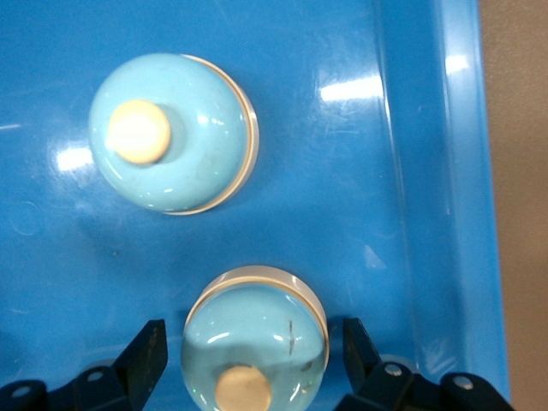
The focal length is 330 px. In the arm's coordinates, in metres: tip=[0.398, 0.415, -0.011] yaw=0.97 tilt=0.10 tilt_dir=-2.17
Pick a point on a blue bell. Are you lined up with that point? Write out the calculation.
Blue bell: pixel (253, 342)
Where the gripper would land: (254, 327)
Offset right in the picture ≈ 0.007 m
Offset up in the picture ≈ 0.017 m (as if seen from straight overhead; perspective puts the point's pixel below the landing spot)
Picture right, in the arm's axes = (cos(yaw), sin(yaw)) = (cos(0.97), sin(0.97)) = (0.565, 0.825)
Picture up, in the arm's axes = (-sin(yaw), cos(yaw)) = (-0.825, 0.565)
Move = offset right * picture right + offset up * picture up = 0.007 * (0.565, 0.825) + 0.017 * (-0.825, 0.565) = (-0.010, 0.015) m
New position = tip + move = (0.398, 0.415) + (-0.010, 0.015) = (0.388, 0.430) m
Distance to move = sqrt((-0.010)^2 + 0.015^2) = 0.018 m
Lined up (within 0.02 m)? 0.018 < 0.02, so yes
